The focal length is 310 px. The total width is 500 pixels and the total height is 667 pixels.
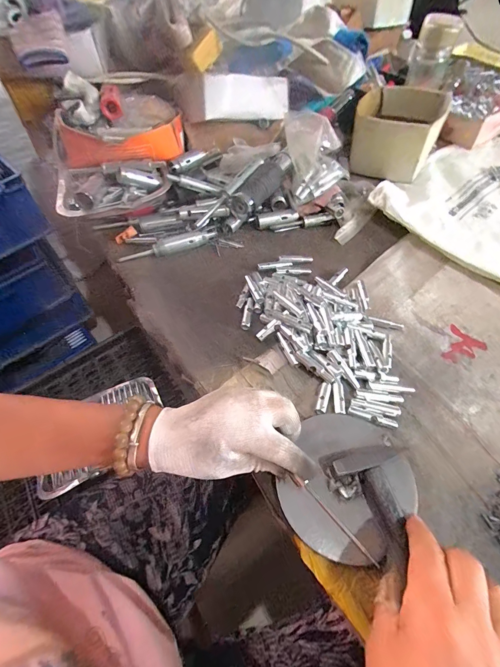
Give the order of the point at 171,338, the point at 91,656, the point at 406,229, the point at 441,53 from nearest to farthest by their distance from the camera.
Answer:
the point at 91,656 → the point at 171,338 → the point at 406,229 → the point at 441,53

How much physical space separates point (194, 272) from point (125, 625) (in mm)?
411

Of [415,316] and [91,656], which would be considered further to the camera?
[415,316]

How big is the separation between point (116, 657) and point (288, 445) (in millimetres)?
244

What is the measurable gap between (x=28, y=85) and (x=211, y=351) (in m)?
0.613

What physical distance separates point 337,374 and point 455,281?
25.5cm

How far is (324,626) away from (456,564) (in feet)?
0.867

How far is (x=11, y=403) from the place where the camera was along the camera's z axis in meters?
0.305

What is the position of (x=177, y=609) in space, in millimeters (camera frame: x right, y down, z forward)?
(-94, 357, 405)

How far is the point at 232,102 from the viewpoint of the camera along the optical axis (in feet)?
1.808

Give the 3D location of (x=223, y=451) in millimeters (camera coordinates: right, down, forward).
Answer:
(-22, 100, 265)

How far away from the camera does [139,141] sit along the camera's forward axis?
1.578 ft

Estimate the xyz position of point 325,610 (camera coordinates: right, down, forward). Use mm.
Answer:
(96, 351, 396)

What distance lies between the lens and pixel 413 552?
0.222 m

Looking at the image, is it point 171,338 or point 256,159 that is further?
point 256,159

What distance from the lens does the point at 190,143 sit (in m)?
0.577

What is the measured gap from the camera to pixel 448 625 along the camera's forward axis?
18.2cm

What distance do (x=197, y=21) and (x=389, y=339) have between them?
0.554 m

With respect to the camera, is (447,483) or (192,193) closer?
(447,483)

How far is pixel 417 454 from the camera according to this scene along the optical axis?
1.043ft

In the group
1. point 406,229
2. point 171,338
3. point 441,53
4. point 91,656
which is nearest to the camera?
point 91,656

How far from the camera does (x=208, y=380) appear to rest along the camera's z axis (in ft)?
1.210

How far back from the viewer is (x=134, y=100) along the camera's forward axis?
555 mm
